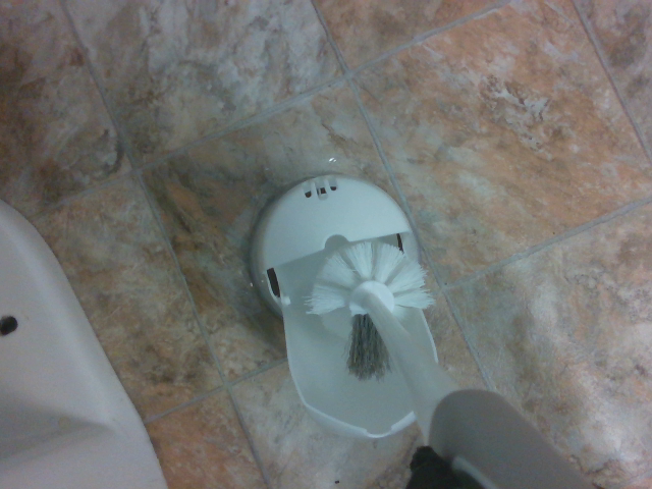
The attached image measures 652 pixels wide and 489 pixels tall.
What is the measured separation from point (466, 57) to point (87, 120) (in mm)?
322

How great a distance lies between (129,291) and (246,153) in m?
0.149

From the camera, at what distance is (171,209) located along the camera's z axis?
51.6cm

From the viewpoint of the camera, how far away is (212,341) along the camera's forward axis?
1.658 ft

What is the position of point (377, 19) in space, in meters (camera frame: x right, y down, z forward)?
(0.043, -0.190, 0.525)

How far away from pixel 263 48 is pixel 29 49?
199 millimetres

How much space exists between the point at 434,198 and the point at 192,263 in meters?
0.207

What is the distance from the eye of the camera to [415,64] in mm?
521

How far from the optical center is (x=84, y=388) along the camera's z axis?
49.1cm

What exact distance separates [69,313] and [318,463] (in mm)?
233

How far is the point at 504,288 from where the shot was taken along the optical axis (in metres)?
0.503

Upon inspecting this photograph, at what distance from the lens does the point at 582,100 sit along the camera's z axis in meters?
0.515

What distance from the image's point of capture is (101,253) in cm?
51.4

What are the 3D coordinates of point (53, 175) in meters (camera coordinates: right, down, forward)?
(-0.228, -0.058, 0.521)

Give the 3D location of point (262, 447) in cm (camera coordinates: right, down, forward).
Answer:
(-5.1, 16.2, 49.7)

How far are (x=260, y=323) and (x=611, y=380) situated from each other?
283 millimetres

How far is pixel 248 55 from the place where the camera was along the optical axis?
525 mm

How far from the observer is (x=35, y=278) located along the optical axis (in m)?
0.500
